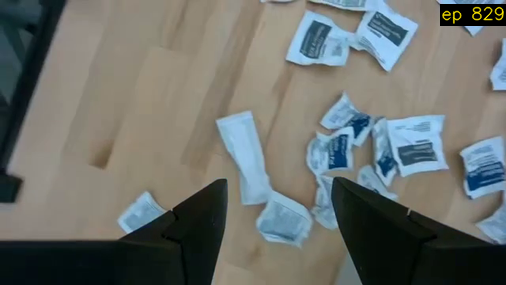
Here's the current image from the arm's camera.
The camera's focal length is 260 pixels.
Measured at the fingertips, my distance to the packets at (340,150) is 151 millimeters.
